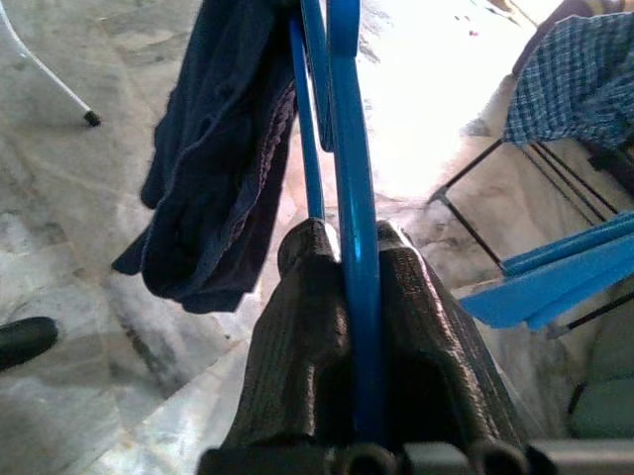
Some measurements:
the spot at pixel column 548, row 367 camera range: 107 centimetres
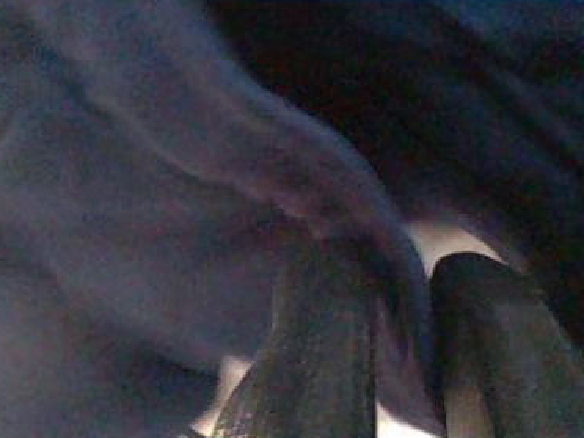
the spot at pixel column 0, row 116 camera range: 10 centimetres
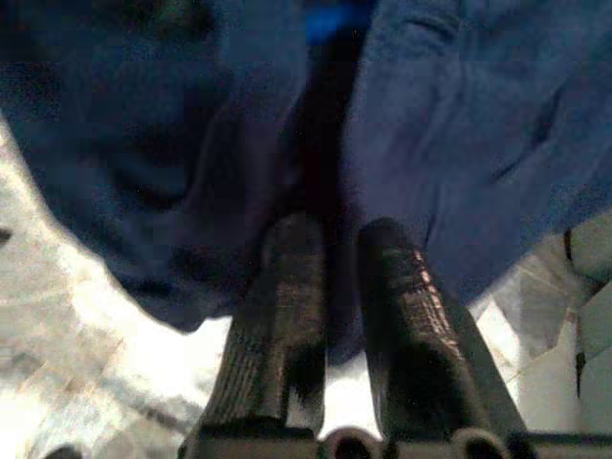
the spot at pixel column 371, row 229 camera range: 8 centimetres
